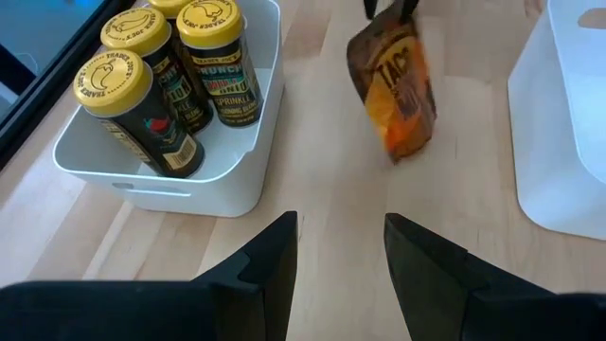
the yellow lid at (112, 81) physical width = 4.7 centimetres
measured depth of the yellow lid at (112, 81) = 19.6 centimetres
